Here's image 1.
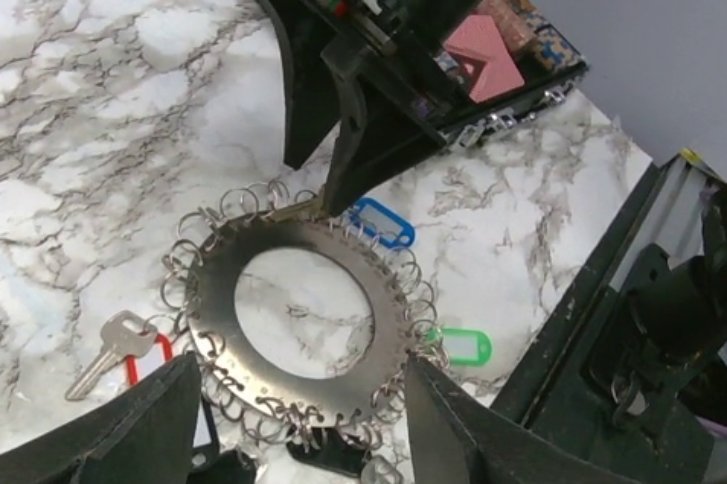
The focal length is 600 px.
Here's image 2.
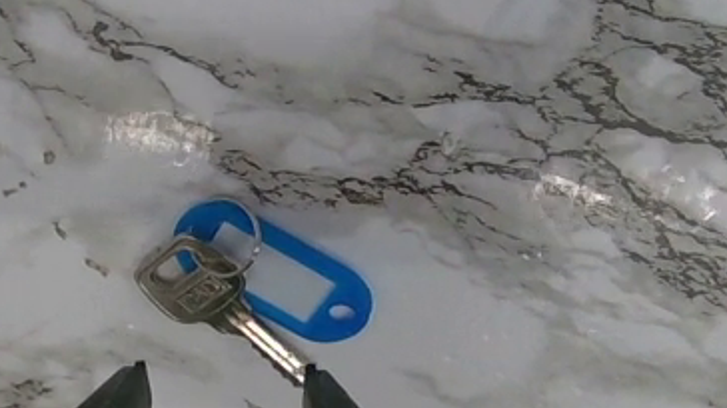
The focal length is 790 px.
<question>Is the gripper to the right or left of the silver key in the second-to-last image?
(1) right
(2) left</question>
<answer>1</answer>
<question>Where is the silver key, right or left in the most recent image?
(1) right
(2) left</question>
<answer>2</answer>
